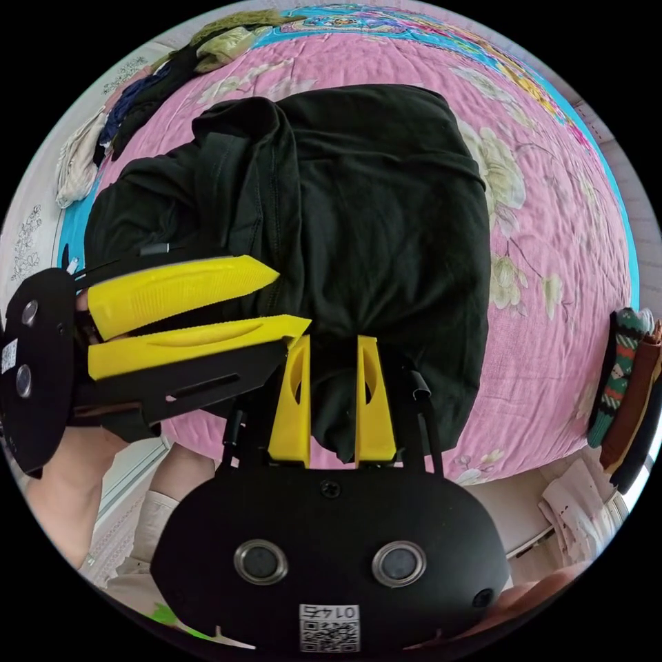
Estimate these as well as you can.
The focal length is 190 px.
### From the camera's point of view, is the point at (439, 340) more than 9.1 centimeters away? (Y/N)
Y

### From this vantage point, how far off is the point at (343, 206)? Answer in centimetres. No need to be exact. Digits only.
16

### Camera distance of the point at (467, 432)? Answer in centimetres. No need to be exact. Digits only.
21

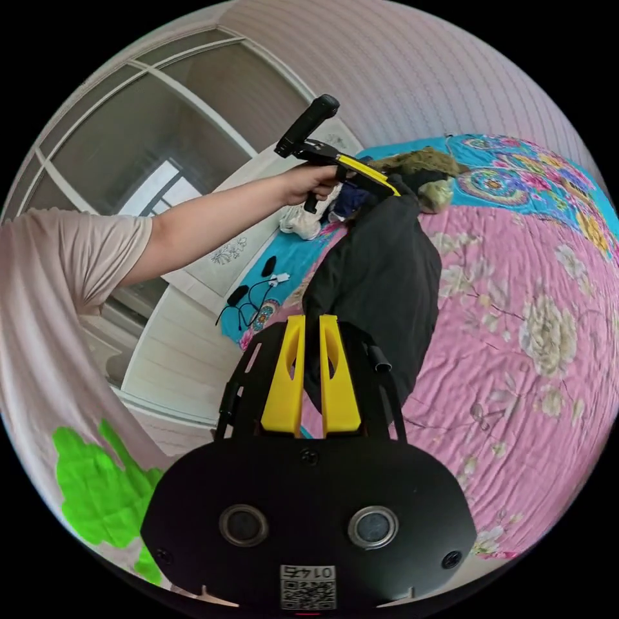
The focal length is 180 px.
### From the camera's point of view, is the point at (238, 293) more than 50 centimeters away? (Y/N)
Y

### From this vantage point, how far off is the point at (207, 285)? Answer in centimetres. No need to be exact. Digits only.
108

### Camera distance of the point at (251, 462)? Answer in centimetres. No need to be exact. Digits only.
4

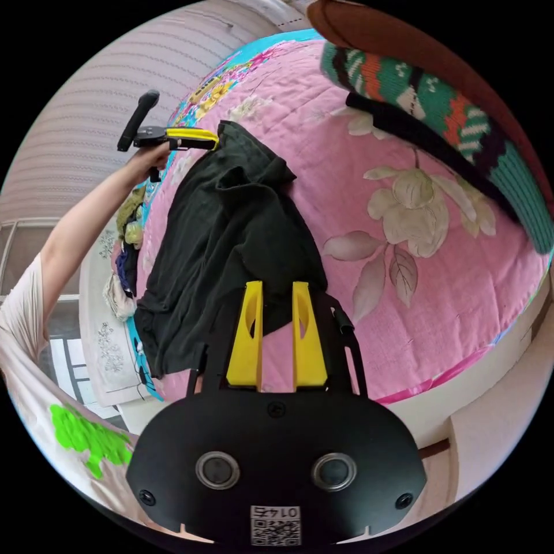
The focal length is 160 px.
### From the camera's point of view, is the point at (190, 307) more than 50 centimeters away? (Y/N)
N

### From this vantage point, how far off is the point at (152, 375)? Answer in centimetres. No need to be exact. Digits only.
63

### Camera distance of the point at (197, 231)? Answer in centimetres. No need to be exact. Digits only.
33

